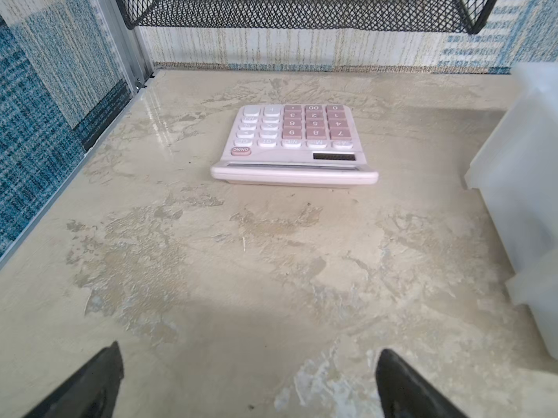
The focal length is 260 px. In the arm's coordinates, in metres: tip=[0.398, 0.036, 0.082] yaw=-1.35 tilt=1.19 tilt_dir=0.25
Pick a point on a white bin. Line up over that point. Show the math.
White bin: at (555, 168)
Spot straight below the gripper: (254, 399)
Error right in the picture ≈ 0.165 m
Error up in the picture ≈ 0.084 m
Picture right, in the arm's axes = (cos(yaw), sin(yaw)) = (cos(-1.35), sin(-1.35)) = (0.219, -0.976)
Picture up, in the arm's axes = (-sin(yaw), cos(yaw)) = (0.976, 0.219)
Move = error right * picture right + error up * picture up = 0.165 * (0.219, -0.976) + 0.084 * (0.976, 0.219) = (0.118, -0.143) m
Target = tip + move = (0.398, 0.036) + (0.118, -0.143) = (0.516, -0.107) m
Length of the move = sqrt(0.118^2 + (-0.143)^2) = 0.185 m
Lined up to begin with (within 0.02 m)? 0.185 >= 0.02, so no
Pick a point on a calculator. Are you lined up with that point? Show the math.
Calculator: at (290, 143)
Spot straight below the gripper: (254, 399)
Error right in the picture ≈ 0.038 m
Error up in the picture ≈ 0.172 m
Picture right, in the arm's axes = (cos(yaw), sin(yaw)) = (cos(-1.35), sin(-1.35)) = (0.219, -0.976)
Picture up, in the arm's axes = (-sin(yaw), cos(yaw)) = (0.976, 0.219)
Move = error right * picture right + error up * picture up = 0.038 * (0.219, -0.976) + 0.172 * (0.976, 0.219) = (0.176, 0.001) m
Target = tip + move = (0.398, 0.036) + (0.176, 0.001) = (0.574, 0.037) m
Length of the move = sqrt(0.176^2 + 0.001^2) = 0.176 m
Lined up (within 0.02 m)? 0.176 >= 0.02, so no
